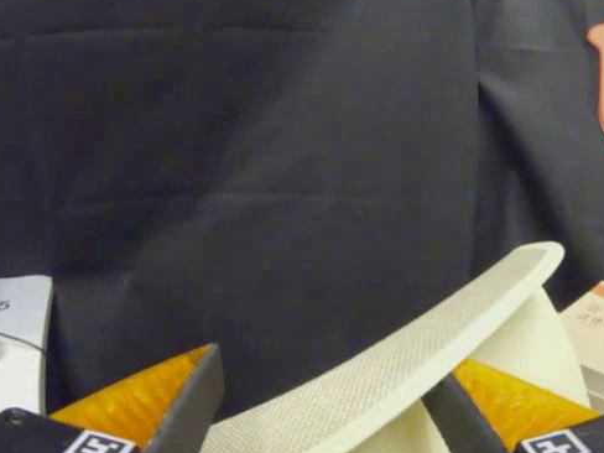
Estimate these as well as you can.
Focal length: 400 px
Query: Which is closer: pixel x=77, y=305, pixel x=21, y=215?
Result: pixel x=21, y=215
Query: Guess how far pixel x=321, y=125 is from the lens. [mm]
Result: 775
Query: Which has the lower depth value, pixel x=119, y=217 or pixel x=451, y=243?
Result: pixel x=119, y=217
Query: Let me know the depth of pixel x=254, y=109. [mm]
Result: 745
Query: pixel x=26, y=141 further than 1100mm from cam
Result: No.
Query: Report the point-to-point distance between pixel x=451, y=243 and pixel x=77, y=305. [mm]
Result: 896
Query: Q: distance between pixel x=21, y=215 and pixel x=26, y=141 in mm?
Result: 182
